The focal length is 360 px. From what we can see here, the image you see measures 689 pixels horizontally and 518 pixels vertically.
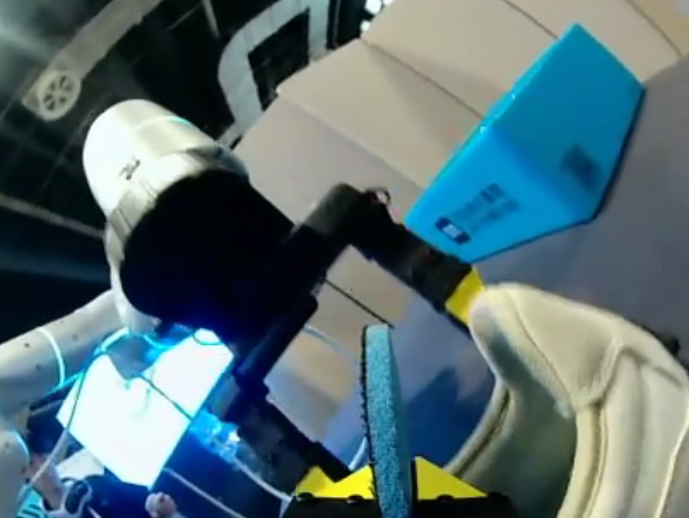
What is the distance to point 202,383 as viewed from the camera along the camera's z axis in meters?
1.653

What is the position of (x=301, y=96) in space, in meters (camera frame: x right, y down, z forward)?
(-0.260, -0.904, 1.850)

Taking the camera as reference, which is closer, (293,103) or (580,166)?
(580,166)

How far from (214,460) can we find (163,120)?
6.772 feet

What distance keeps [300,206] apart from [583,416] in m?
1.882

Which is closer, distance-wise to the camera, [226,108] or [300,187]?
[300,187]

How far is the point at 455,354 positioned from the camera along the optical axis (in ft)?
1.330

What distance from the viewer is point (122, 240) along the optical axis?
0.113 metres

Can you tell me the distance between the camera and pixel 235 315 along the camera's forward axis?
6.43 inches

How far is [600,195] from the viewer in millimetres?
301

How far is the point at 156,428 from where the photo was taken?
1457 mm

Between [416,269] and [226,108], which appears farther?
[226,108]

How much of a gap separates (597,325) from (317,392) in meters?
1.990

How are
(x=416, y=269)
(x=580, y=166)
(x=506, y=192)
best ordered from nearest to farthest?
(x=416, y=269) → (x=580, y=166) → (x=506, y=192)

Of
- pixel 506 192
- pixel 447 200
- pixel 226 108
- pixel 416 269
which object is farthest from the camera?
pixel 226 108

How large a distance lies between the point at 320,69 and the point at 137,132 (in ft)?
6.606

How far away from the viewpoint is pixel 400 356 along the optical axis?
0.622m

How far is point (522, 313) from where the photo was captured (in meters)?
0.077

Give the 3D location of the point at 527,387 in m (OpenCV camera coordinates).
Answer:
(0.057, 0.039, 0.096)

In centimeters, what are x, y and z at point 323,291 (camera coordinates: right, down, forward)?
(-10.9, 17.0, 190.4)

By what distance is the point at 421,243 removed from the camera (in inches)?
6.05

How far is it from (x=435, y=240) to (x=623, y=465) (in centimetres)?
58.9

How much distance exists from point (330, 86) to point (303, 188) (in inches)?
25.10
